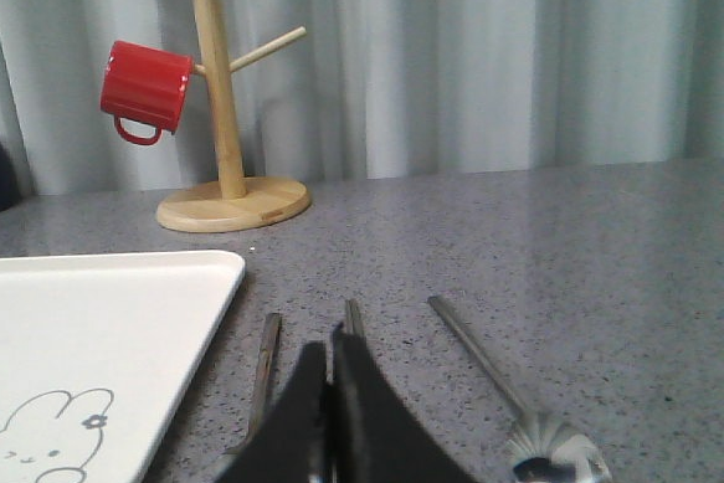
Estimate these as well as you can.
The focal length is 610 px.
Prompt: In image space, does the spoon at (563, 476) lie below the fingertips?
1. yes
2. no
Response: 1

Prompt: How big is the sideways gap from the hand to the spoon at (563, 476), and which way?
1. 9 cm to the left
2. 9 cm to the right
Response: 2

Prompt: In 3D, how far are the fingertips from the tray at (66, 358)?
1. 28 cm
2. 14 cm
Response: 1

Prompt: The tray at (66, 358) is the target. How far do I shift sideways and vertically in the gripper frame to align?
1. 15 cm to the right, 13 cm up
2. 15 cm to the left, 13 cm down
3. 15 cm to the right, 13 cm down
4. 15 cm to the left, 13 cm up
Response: 2

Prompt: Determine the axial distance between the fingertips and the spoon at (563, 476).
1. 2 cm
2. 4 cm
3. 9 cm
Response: 3

